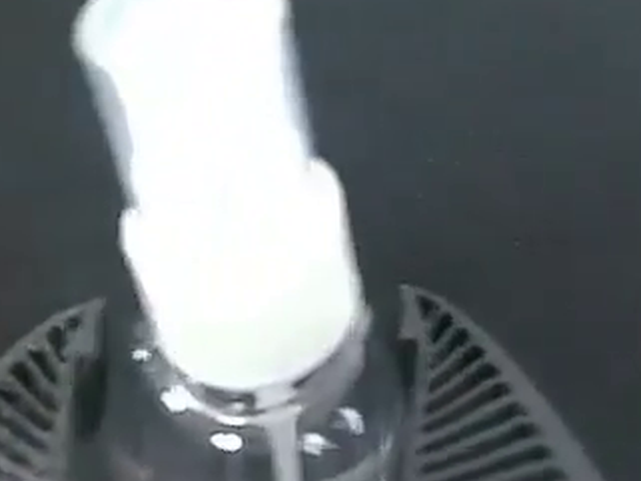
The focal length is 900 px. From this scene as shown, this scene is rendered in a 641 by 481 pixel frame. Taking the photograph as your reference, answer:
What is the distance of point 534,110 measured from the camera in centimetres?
27.6

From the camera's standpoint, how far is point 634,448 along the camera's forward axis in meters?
0.210

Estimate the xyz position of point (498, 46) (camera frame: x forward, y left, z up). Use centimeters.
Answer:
(29.1, -5.7, 6.2)

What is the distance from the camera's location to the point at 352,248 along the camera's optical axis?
0.236m

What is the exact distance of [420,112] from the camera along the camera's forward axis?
0.884 feet

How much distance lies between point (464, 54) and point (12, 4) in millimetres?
146

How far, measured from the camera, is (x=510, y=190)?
10.02 inches

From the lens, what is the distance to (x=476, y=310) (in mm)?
228

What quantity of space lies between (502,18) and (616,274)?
102 mm

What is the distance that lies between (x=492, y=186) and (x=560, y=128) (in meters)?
0.034

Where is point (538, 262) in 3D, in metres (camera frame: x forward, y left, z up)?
(0.240, -0.056, -0.006)

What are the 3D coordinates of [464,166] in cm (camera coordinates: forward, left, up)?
(25.9, -4.1, 2.1)

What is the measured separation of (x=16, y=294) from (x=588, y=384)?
0.452ft

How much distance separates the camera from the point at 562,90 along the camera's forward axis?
28.2 centimetres

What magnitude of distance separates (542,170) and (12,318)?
149mm

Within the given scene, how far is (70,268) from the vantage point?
224mm

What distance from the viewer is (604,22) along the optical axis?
0.998 feet

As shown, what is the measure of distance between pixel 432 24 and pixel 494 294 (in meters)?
0.105
